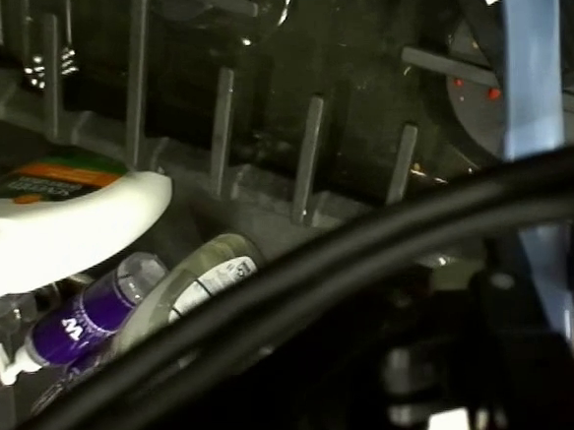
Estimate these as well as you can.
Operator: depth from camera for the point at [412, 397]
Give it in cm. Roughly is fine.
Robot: The point at [412, 397] has a depth from the camera of 12 centimetres.
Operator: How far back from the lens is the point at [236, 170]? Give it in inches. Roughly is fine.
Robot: The point at [236, 170] lies at roughly 19 inches from the camera.
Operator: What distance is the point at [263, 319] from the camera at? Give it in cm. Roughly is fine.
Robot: Along the camera's viewing axis, the point at [263, 319] is 11 centimetres out.
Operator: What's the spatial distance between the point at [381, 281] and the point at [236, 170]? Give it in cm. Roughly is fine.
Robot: Going straight from the point at [381, 281] to the point at [236, 170] covers 36 centimetres.
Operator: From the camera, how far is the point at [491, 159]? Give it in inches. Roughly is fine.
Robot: Seen from the camera, the point at [491, 159] lies at a depth of 17 inches.
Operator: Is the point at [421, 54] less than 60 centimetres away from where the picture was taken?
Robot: Yes
